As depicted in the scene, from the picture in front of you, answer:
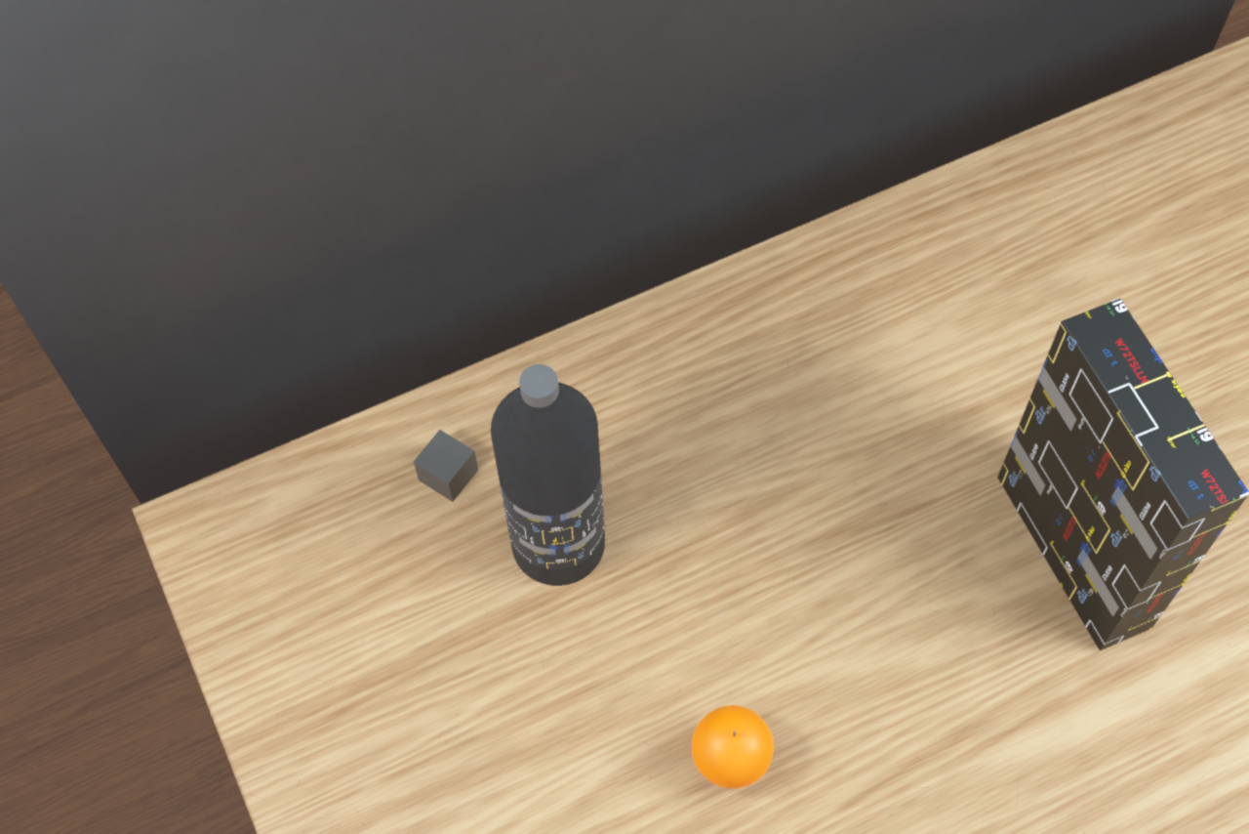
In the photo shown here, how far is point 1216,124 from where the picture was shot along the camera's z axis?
1.808 m

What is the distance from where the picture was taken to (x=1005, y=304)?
1.708 m

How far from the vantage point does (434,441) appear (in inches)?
62.95

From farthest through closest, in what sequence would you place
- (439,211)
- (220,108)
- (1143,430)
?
(439,211) > (220,108) > (1143,430)

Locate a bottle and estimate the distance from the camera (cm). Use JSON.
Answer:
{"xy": [550, 478], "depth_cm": 137.2}

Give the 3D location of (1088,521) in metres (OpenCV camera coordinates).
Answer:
(0.397, 0.090, 1.455)

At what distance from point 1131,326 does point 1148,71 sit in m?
0.844

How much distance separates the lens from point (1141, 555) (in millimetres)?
1381

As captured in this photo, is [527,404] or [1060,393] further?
[1060,393]

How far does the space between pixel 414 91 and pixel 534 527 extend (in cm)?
39.7

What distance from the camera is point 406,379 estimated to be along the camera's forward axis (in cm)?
188.9

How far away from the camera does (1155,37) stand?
2027 mm

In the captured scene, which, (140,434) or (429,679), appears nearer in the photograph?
(429,679)

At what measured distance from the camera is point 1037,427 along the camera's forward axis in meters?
1.484

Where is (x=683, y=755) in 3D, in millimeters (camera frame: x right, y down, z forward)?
(52, 298, 1497)

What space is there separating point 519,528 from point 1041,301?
0.598 metres

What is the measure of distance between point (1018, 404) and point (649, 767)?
50.9cm

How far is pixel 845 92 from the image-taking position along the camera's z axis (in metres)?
1.814
